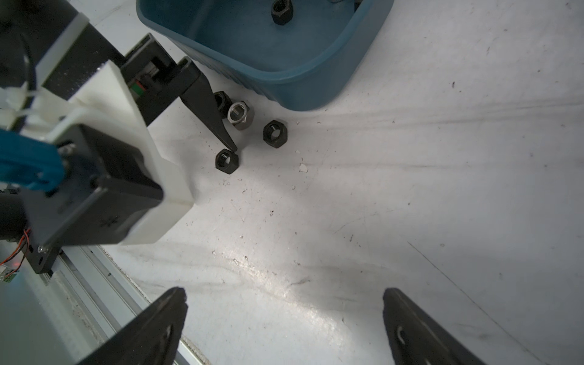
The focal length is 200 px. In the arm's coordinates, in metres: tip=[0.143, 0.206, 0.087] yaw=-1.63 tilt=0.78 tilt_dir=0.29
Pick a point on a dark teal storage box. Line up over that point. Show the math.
Dark teal storage box: pixel (309, 91)
Spot straight below the gripper: (316, 275)
Error right in the image ~ 0.007 m (measured in the arm's xy plane; from this camera angle, the point appears left of the landing spot)
Error up in the image ~ 0.128 m
Image right, in the arm's axes = (cos(yaw), sin(yaw)) = (cos(-1.63), sin(-1.63)) = (-0.059, -0.998)
Image up, in the arm's axes = (-sin(yaw), cos(yaw)) = (0.998, -0.059)
Move = error right * image right + error up * image up = 0.007 * (-0.059, -0.998) + 0.128 * (0.998, -0.059) = (0.127, -0.015) m
Target = tip + move = (0.143, 0.206) + (0.127, -0.015) = (0.270, 0.191) m
Distance to move = sqrt(0.127**2 + (-0.015)**2) = 0.128 m
Already lined up (within 0.02 m)? 0.128 >= 0.02, so no
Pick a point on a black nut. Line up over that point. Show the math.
Black nut: pixel (281, 12)
Spot straight below the gripper: (316, 275)
Error right in the image ~ -0.024 m
Error up in the image ~ 0.241 m
Image right, in the arm's axes = (cos(yaw), sin(yaw)) = (cos(-1.63), sin(-1.63)) = (-0.059, -0.998)
Image up, in the arm's axes = (-sin(yaw), cos(yaw)) = (0.998, -0.059)
Move = error right * image right + error up * image up = -0.024 * (-0.059, -0.998) + 0.241 * (0.998, -0.059) = (0.242, 0.010) m
Target = tip + move = (0.143, 0.206) + (0.242, 0.010) = (0.385, 0.216) m
Distance to move = sqrt(0.242**2 + 0.010**2) = 0.242 m
Already lined up (within 0.02 m)? 0.242 >= 0.02, so no
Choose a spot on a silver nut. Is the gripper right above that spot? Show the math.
Silver nut: pixel (240, 115)
Spot straight below the gripper: (316, 275)
Error right in the image ~ -0.073 m
Error up in the image ~ 0.143 m
Image right, in the arm's axes = (cos(yaw), sin(yaw)) = (cos(-1.63), sin(-1.63)) = (-0.059, -0.998)
Image up, in the arm's axes = (-sin(yaw), cos(yaw)) = (0.998, -0.059)
Move = error right * image right + error up * image up = -0.073 * (-0.059, -0.998) + 0.143 * (0.998, -0.059) = (0.147, 0.064) m
Target = tip + move = (0.143, 0.206) + (0.147, 0.064) = (0.290, 0.270) m
Distance to move = sqrt(0.147**2 + 0.064**2) = 0.160 m
Lined up (within 0.02 m)? 0.160 >= 0.02, so no
